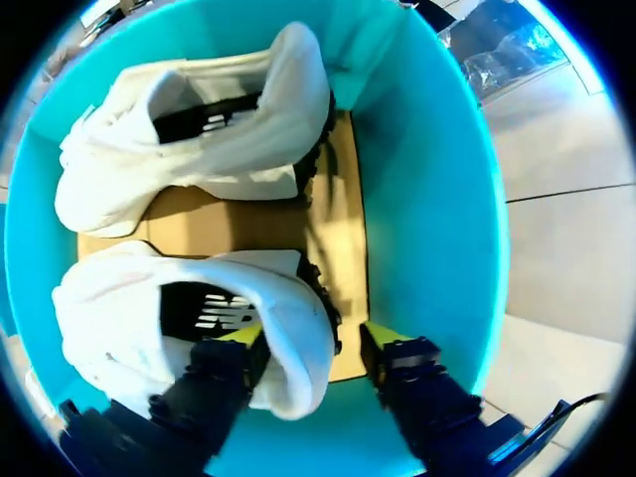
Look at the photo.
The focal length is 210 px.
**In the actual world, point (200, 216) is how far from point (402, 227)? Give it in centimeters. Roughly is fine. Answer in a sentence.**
The distance from point (200, 216) to point (402, 227) is 17 centimeters.

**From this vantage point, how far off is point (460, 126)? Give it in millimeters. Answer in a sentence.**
The z-distance from the camera to point (460, 126) is 67 millimeters.

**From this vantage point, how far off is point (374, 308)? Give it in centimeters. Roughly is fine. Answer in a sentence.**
From where the picture was taken, point (374, 308) is about 18 centimeters away.

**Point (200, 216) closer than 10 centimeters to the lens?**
Nope.

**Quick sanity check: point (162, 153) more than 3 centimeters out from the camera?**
Yep.

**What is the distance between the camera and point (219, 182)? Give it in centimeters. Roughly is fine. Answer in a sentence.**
From where the picture was taken, point (219, 182) is about 13 centimeters away.

